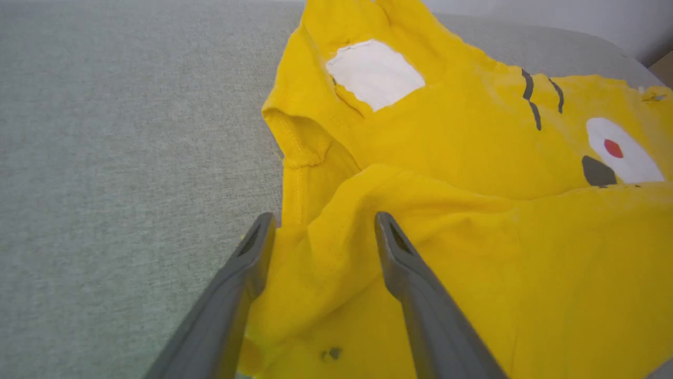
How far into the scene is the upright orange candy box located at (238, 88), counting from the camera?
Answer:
Not in view.
